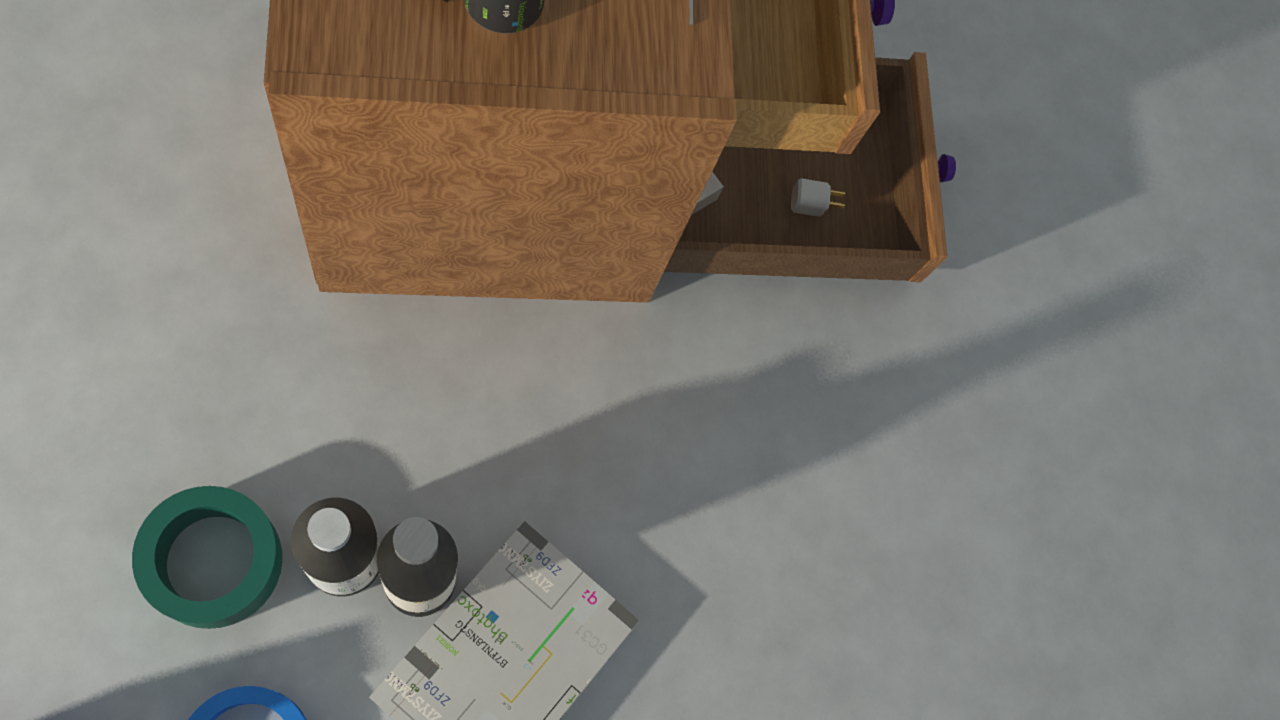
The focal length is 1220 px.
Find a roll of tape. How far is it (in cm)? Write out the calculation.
Pixel: (170, 527)
Edges: (156, 609), (258, 506)
Size in pixels = sqrt((258 - 156)^2 + (609 - 506)^2) = 145 px
Physical size: about 10.9 cm
Depth = focal length * physical size / size in pixels = 1220 * 10.9 / 145 = 91.7 cm
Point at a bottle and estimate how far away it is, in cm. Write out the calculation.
Pixel: (418, 566)
Edges: (377, 567), (456, 567)
Size in pixels = 456 - 377 = 79 px
Physical size: about 5.7 cm
Depth = focal length * physical size / size in pixels = 1220 * 5.7 / 79 = 88.0 cm
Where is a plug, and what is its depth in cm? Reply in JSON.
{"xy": [813, 197], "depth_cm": 115.8}
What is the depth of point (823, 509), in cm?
111.8
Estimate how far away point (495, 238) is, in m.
0.996
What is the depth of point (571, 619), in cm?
102.8
